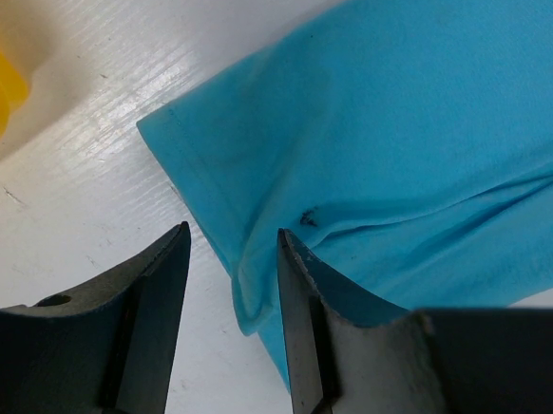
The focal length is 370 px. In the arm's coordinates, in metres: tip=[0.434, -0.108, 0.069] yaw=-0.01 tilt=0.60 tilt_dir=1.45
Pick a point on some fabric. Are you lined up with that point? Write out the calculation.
Fabric: at (387, 134)
Spot straight below the gripper: (230, 196)
Gap right in the picture ≈ 0.082 m
Gap up in the picture ≈ 0.034 m
Picture right, in the arm's axes = (cos(yaw), sin(yaw)) = (cos(-0.01), sin(-0.01)) = (1.000, -0.010)
Picture up, in the arm's axes = (-sin(yaw), cos(yaw)) = (0.010, 1.000)
Move = gap right × picture right + gap up × picture up = 0.082 × (1.000, -0.010) + 0.034 × (0.010, 1.000) = (0.082, 0.033) m
Target = tip + move = (0.434, -0.108) + (0.082, 0.033) = (0.516, -0.075) m
Length of the move = √(0.082² + 0.033²) = 0.088 m
Lined up (within 0.02 m)? 0.088 ≥ 0.02, so no
